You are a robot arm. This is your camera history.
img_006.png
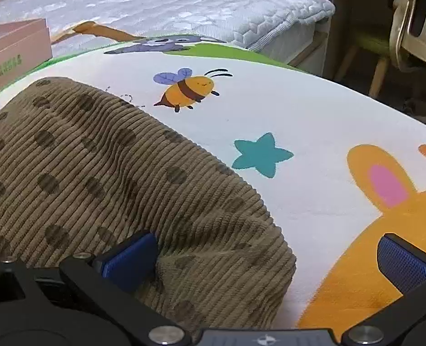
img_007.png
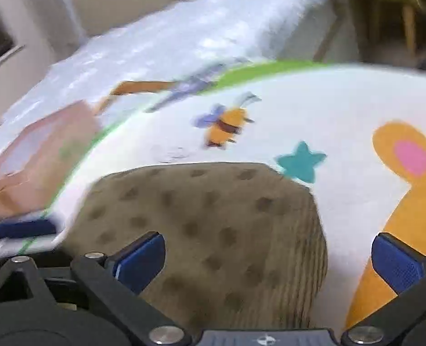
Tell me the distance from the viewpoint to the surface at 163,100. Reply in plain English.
It's about 0.484 m away.
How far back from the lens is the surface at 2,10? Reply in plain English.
About 2.082 m.
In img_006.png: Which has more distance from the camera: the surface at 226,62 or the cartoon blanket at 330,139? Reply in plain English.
I think the surface at 226,62.
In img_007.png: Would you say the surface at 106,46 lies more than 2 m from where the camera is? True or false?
False.
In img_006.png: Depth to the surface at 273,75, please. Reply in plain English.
Looks like 0.328 m.
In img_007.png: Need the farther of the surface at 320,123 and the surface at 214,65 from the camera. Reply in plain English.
the surface at 214,65
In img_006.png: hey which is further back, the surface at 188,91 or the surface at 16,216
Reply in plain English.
Probably the surface at 188,91.
